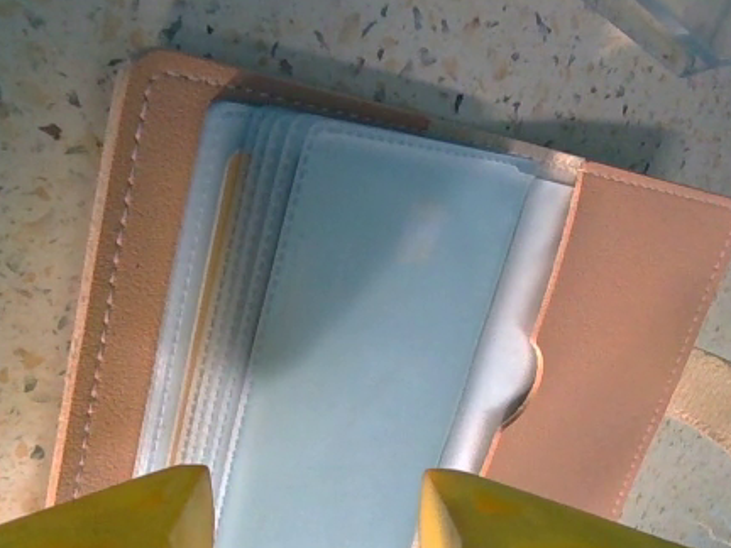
Question: how much the gripper must go left-right, up-down and front-back for touching the tan-brown leather card holder near [647, 249]?
[a] left 3.1 in, up 0.2 in, forward 2.9 in [b] right 3.1 in, up 0.2 in, forward 2.9 in
Answer: [b]

